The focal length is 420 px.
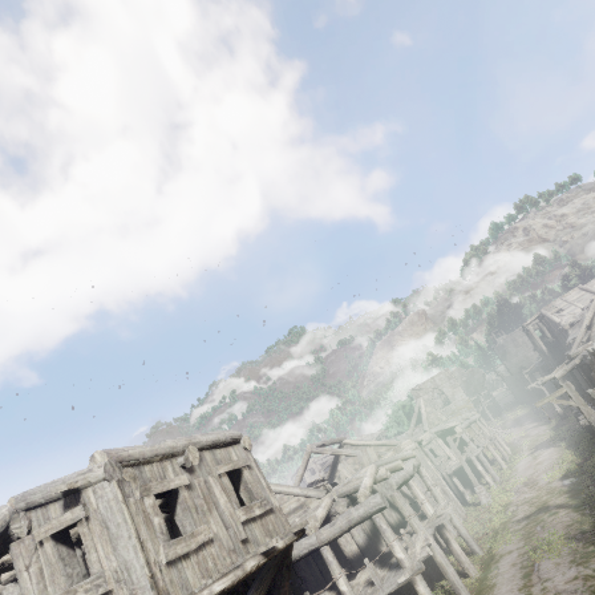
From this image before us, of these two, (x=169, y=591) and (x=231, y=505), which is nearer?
(x=169, y=591)

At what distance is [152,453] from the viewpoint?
29.2ft

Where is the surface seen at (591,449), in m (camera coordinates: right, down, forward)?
(18.55, 9.67, 24.87)

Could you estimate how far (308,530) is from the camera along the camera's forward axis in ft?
49.7

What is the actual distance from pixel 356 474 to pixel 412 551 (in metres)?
5.85

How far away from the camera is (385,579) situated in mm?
13681

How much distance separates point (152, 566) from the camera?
731 centimetres

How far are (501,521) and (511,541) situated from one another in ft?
12.8

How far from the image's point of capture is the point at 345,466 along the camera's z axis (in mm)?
22793

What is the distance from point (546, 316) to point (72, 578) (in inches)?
1897

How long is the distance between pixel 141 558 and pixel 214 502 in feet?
7.88

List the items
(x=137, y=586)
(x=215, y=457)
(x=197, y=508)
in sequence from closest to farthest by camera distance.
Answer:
(x=137, y=586) < (x=197, y=508) < (x=215, y=457)

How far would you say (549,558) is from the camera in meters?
13.4

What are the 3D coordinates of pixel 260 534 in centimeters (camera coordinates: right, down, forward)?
(-84, 570, 990)

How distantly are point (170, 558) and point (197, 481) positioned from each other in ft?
6.34

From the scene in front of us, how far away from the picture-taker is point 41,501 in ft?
27.0

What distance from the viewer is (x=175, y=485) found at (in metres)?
8.81

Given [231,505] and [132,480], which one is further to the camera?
[231,505]

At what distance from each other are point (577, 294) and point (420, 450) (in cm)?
2852

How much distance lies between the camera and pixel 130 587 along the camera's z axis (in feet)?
22.8

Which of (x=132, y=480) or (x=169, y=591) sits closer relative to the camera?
(x=169, y=591)

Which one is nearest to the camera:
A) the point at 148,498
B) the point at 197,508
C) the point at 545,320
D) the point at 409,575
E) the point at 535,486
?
the point at 148,498

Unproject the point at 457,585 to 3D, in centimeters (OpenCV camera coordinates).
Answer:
(574, 1032, 1419)
